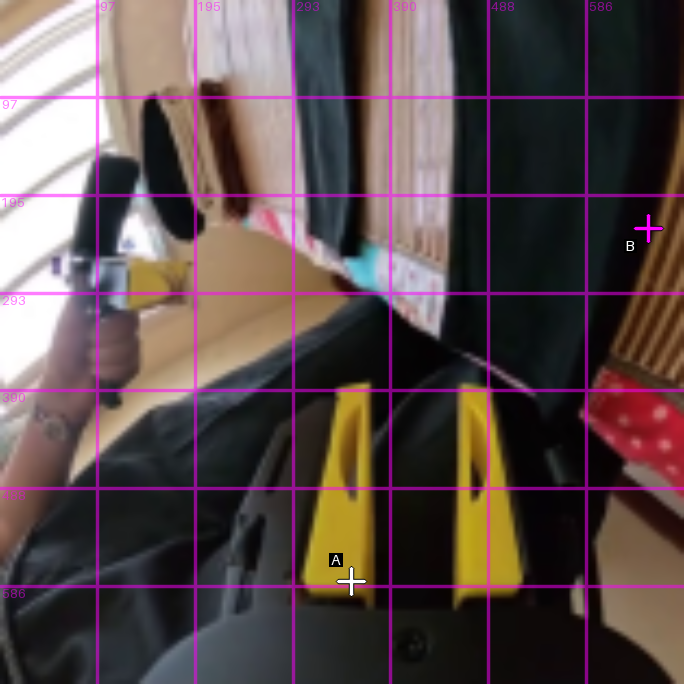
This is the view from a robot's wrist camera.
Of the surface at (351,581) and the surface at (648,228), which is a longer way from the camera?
The surface at (648,228).

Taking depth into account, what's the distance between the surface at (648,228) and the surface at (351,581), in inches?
5.9 in.

